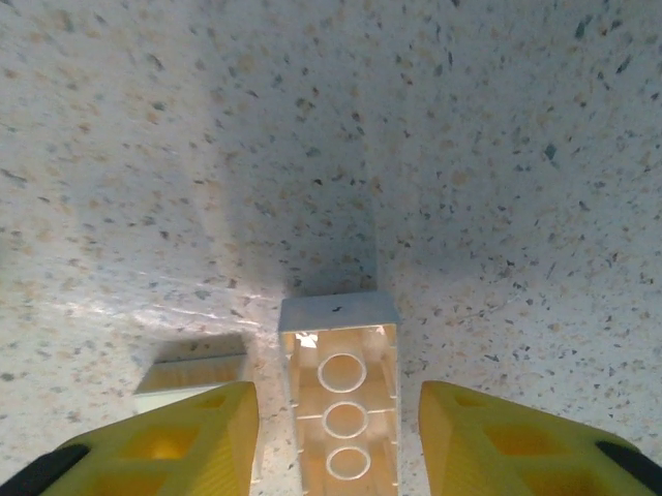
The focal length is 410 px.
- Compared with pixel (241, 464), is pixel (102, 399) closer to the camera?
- nope
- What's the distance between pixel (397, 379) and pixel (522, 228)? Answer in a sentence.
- Measured point to point, pixel (397, 379) and pixel (522, 228) are 5.9 centimeters apart.
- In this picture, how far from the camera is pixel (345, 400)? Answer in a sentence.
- In this image, the depth of pixel (345, 400) is roughly 11.3 centimeters.
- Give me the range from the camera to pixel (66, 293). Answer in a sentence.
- Pixel (66, 293) lies at roughly 12.1 centimeters from the camera.
